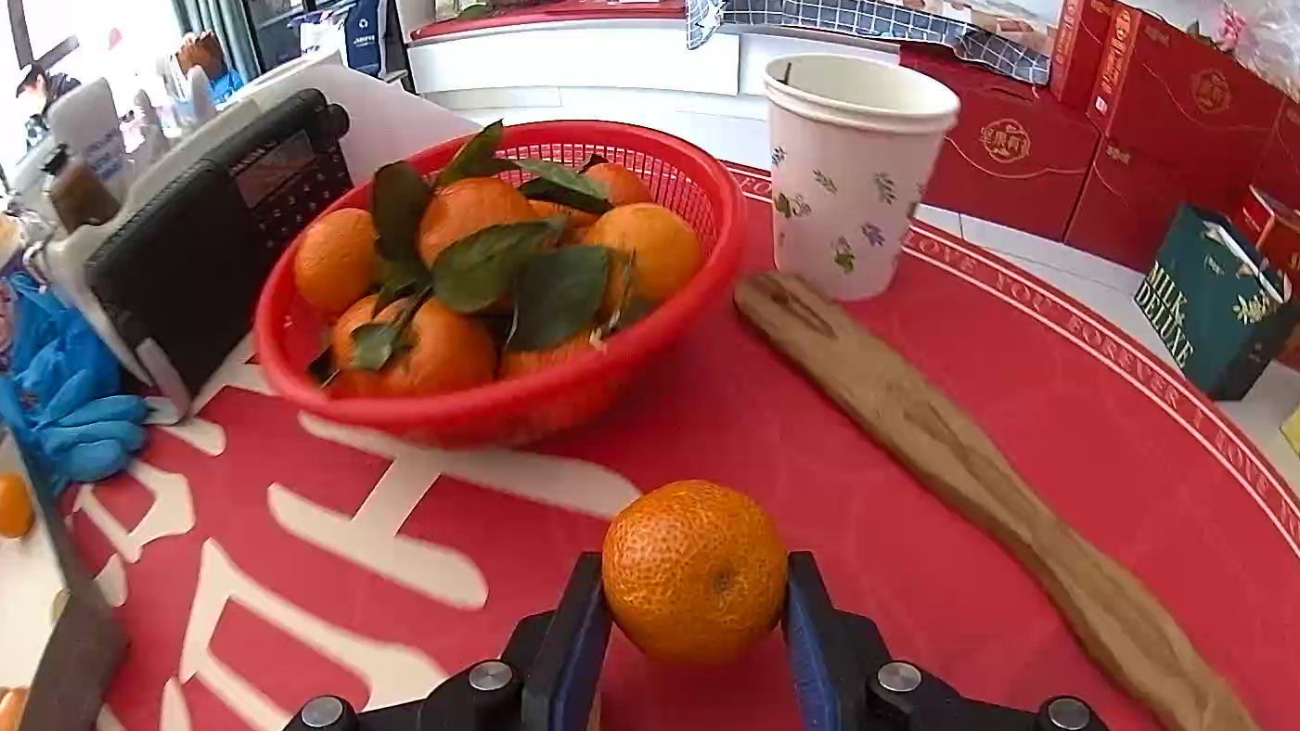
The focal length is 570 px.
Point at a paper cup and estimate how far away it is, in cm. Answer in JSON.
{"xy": [854, 177], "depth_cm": 17.2}
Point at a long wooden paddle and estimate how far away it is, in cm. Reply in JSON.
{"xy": [1016, 493], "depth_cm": 15.2}
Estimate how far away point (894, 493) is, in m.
0.164
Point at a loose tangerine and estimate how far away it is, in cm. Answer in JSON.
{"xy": [696, 571], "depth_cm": 9.7}
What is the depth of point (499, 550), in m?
0.153
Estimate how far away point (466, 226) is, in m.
0.134
